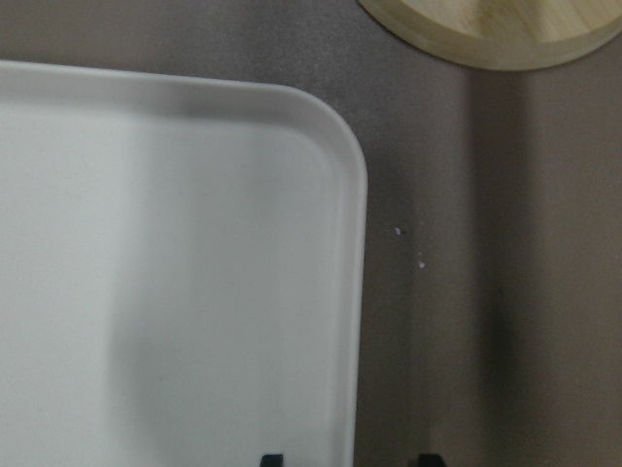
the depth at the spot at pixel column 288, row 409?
155 millimetres.
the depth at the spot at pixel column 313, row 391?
156 millimetres.
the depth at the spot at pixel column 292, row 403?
155 millimetres.
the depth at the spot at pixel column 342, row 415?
155 millimetres.
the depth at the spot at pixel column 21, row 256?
160 millimetres.
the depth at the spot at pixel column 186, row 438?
152 millimetres.
